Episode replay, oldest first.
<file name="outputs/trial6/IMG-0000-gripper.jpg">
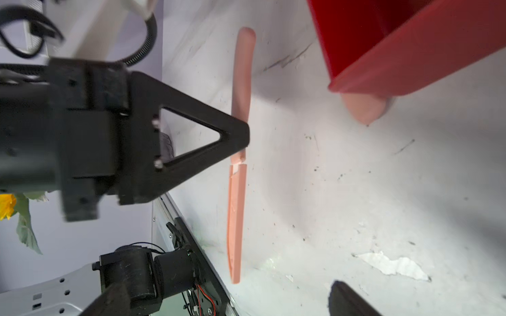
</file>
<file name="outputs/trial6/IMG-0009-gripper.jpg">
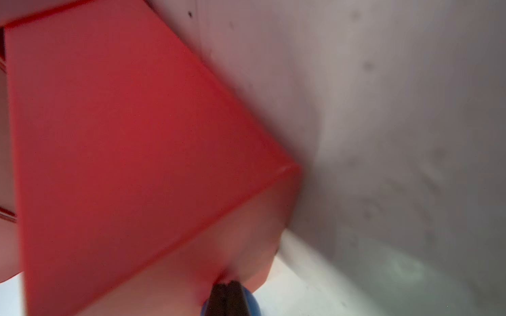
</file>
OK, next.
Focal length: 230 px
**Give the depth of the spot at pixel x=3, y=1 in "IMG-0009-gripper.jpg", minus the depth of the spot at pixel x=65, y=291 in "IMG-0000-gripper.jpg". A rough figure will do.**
-166 millimeters.

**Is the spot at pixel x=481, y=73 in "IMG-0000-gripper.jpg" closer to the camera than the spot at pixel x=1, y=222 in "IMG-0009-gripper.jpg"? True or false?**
True.

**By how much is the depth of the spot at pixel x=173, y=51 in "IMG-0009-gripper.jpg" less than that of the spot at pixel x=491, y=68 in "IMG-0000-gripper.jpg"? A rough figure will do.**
27 millimeters.

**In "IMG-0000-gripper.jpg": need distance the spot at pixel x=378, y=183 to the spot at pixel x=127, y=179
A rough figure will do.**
146 millimeters.

